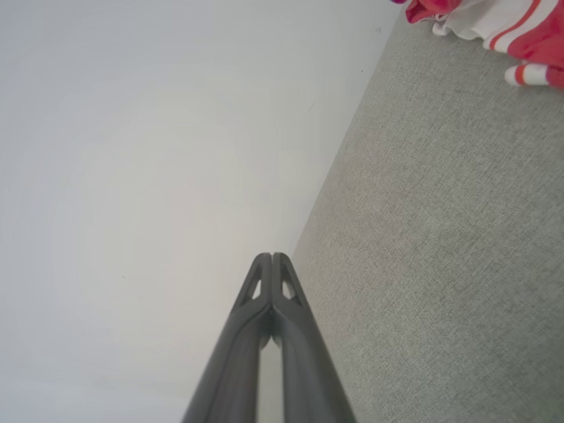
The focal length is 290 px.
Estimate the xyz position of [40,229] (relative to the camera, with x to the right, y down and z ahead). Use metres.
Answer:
(-0.487, 0.036, 0.555)

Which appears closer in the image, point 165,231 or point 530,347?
point 530,347

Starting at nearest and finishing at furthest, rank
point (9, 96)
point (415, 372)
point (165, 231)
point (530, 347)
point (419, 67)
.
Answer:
point (530, 347)
point (415, 372)
point (419, 67)
point (9, 96)
point (165, 231)

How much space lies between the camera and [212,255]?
648mm

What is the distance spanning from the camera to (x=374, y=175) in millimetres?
262

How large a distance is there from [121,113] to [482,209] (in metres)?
0.520

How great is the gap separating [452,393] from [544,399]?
4.4 centimetres

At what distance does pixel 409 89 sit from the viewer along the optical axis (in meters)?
0.244

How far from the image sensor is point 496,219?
149mm

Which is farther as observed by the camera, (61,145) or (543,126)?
(61,145)

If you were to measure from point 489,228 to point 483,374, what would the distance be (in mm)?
70

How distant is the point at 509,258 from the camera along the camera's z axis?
0.138 meters

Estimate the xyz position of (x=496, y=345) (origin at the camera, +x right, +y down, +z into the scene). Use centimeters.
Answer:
(9.9, 6.2, 13.6)

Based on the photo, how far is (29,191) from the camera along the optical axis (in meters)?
0.513

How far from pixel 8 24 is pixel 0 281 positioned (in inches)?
20.36

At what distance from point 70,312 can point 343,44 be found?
0.823 meters

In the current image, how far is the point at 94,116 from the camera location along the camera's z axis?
0.468 m

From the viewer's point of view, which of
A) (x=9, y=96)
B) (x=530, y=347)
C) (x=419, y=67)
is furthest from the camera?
(x=9, y=96)

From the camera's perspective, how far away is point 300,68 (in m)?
0.495

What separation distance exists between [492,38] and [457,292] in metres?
0.133

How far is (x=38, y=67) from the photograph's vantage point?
41.4 centimetres

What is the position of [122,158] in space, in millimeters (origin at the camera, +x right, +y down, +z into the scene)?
(-291, -96, 515)

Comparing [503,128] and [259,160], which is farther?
[259,160]
